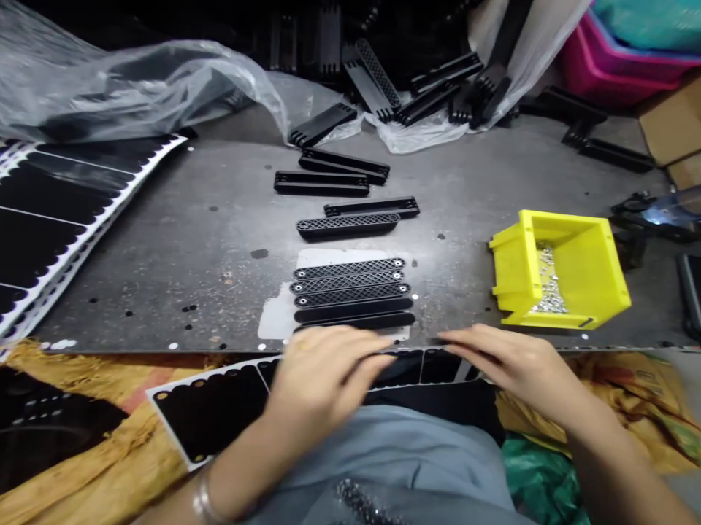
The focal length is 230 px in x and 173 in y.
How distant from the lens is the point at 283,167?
1.184 ft

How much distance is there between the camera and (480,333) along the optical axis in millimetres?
228

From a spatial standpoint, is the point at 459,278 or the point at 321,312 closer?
the point at 321,312

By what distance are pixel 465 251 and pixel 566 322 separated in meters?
0.166

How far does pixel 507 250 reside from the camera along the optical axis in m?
0.298

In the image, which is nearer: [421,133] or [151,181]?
[151,181]

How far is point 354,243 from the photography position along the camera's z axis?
0.325 m

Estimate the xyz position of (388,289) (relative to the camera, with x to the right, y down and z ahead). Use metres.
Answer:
(0.045, 0.042, 0.270)

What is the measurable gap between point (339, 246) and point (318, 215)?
71 mm

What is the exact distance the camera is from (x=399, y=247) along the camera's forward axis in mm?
325

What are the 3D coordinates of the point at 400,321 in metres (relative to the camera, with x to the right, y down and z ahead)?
(0.057, 0.090, 0.262)

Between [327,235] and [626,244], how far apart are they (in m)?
0.471

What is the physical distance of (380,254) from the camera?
0.320 meters

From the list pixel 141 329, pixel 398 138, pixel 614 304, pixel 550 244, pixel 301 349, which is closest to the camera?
pixel 301 349

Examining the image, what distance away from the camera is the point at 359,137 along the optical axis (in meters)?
0.390

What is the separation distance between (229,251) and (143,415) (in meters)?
0.272

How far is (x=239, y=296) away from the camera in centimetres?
29.9

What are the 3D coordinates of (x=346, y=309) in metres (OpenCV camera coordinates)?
(-0.004, 0.070, 0.262)

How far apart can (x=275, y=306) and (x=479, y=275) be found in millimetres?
282

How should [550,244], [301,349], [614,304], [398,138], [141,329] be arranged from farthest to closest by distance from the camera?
[398,138] > [550,244] > [141,329] > [614,304] > [301,349]

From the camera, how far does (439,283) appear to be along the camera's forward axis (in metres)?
0.311

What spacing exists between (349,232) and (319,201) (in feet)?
0.275

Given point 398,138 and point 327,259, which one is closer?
point 327,259
